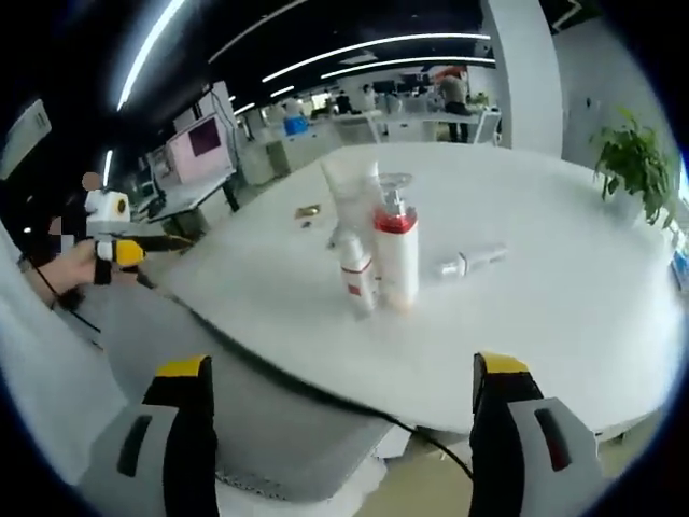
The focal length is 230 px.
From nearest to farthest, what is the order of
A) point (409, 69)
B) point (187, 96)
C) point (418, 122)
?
point (187, 96), point (418, 122), point (409, 69)

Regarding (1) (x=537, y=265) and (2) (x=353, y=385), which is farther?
(1) (x=537, y=265)

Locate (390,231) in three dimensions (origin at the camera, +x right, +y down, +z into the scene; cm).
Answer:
(4.7, -2.7, 21.5)

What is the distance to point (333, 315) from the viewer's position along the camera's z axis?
1.008 ft

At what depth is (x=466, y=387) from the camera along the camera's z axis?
184 millimetres

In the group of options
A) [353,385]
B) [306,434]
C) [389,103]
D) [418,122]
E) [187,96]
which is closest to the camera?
[306,434]

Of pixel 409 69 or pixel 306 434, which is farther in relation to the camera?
pixel 409 69

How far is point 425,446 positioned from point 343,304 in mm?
220

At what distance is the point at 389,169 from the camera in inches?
29.04

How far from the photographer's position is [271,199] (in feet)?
2.475

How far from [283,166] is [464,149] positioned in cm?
332.2

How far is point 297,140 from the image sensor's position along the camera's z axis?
2776mm

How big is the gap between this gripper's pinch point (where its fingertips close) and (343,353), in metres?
0.141

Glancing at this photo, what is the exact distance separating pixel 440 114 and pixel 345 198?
305.4 cm

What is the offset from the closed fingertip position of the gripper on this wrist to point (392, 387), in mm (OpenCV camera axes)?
(42, 80, 81)

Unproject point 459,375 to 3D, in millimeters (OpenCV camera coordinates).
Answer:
(126, 124, 197)

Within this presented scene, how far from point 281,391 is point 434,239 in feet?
1.125

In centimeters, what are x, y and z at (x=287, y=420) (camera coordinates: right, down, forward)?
(-5.8, 17.7, 19.9)

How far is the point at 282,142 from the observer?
2920 millimetres

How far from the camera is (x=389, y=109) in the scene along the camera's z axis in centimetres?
492.7

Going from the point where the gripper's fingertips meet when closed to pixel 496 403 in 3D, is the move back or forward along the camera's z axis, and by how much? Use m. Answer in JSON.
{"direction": "back", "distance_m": 0.071}

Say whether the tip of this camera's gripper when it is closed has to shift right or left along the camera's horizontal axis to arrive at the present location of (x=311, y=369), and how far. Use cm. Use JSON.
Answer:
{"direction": "left", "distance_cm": 4.6}

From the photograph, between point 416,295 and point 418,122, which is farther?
point 418,122

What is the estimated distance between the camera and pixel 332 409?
205mm

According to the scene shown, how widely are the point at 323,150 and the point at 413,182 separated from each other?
2409 millimetres

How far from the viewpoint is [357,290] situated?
0.256 metres

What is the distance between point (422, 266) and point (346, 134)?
7.231ft
